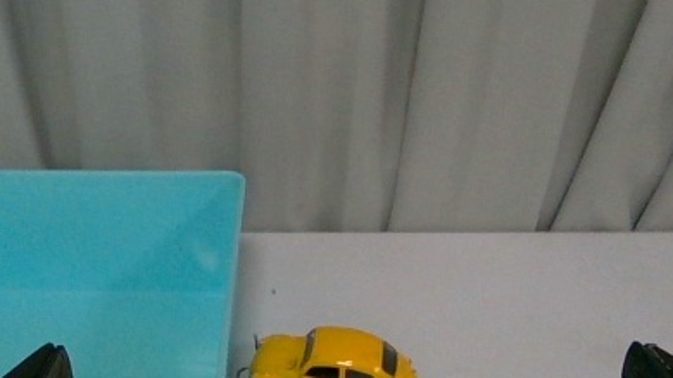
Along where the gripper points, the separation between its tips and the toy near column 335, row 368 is 23.6 cm.
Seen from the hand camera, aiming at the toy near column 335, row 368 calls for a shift down.
